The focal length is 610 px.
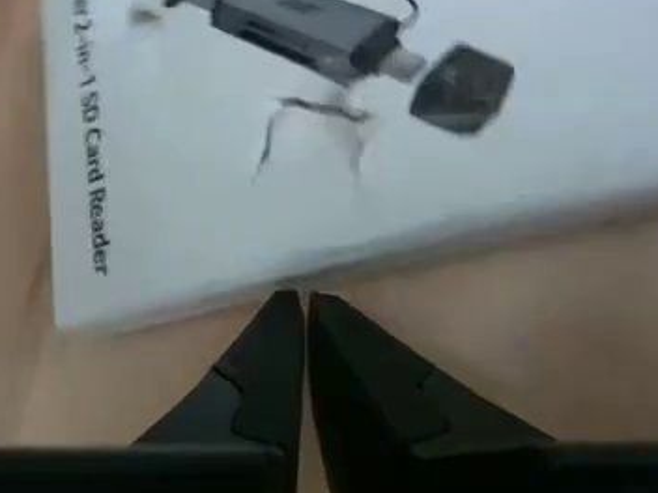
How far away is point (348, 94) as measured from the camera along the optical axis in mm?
105

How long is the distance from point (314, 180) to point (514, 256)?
34 millimetres

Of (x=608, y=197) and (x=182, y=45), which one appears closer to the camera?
(x=608, y=197)

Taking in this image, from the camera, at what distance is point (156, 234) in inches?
4.40

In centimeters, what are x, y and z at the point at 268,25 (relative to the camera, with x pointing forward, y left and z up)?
(11.3, 1.2, 4.2)

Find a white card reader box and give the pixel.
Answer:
(391, 96)

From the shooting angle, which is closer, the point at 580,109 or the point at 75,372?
the point at 580,109

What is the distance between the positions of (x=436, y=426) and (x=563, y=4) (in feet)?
0.225

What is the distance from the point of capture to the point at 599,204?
0.091m

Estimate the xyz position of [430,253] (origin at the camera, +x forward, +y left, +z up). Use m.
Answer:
(0.102, -0.016, -0.001)

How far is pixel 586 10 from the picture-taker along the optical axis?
95 mm

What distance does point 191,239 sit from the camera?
109 mm

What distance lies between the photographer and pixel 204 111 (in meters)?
0.114

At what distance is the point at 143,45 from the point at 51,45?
0.086 feet

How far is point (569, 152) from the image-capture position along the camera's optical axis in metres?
0.090

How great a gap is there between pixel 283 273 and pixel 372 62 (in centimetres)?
3.9

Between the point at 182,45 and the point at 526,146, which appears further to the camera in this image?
the point at 182,45

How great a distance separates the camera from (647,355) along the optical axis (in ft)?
0.304
